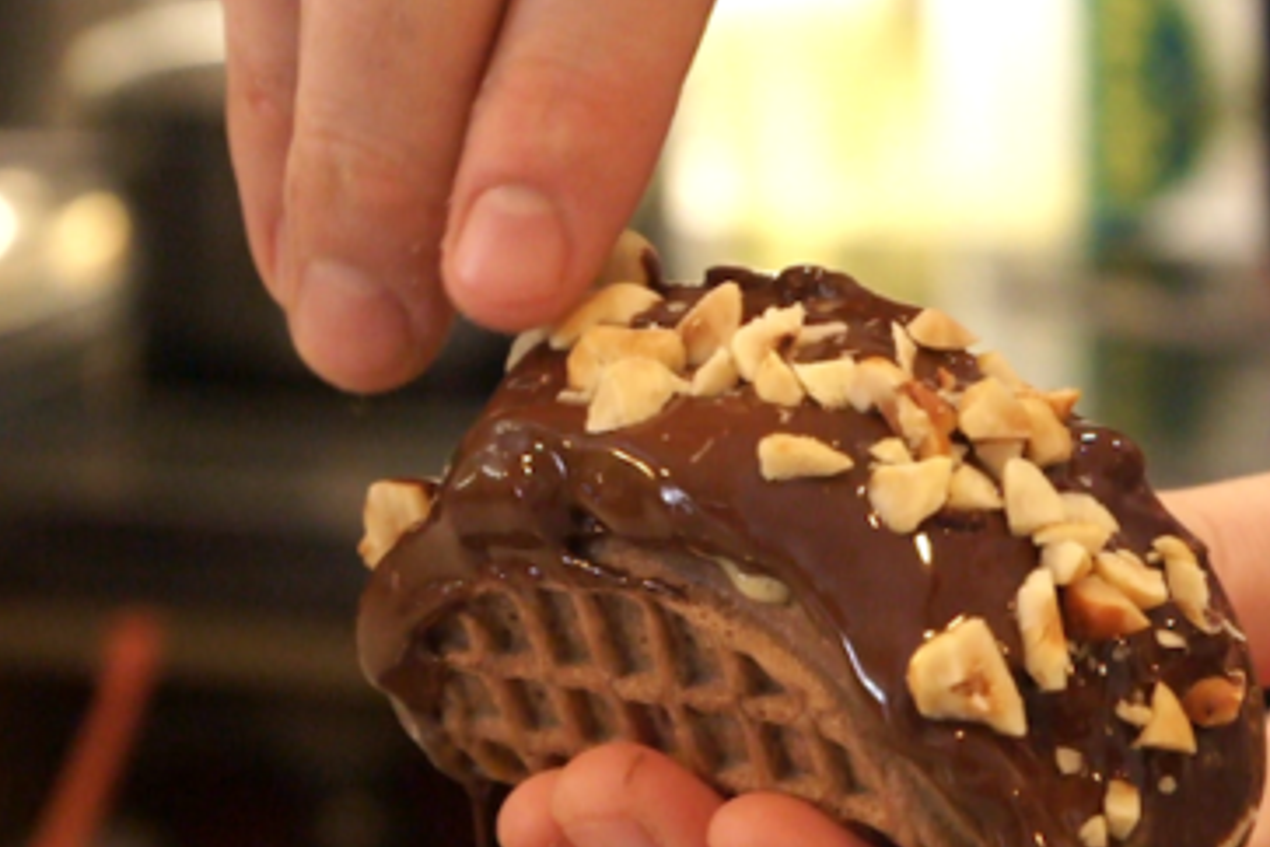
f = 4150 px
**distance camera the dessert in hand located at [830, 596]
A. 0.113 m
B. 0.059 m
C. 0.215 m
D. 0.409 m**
D

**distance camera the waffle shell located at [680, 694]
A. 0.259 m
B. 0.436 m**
B

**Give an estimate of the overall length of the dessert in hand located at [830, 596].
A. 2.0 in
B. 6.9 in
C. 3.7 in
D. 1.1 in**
C

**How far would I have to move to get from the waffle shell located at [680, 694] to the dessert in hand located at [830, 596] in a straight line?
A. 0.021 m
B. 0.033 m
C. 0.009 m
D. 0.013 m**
B

